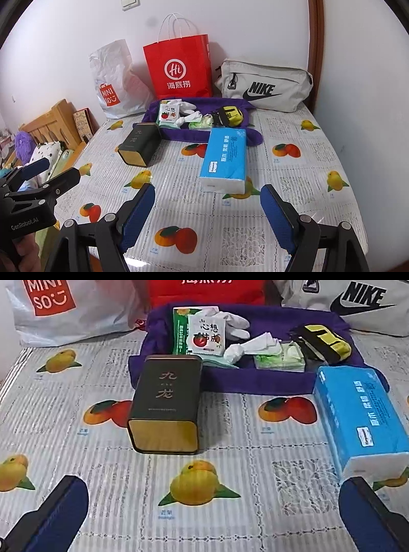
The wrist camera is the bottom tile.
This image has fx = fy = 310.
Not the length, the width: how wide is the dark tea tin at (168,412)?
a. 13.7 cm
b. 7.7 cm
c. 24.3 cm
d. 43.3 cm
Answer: b
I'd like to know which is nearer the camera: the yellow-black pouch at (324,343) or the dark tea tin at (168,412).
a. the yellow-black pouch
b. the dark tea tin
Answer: b
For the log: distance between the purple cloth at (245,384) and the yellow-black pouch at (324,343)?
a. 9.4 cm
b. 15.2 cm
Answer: b
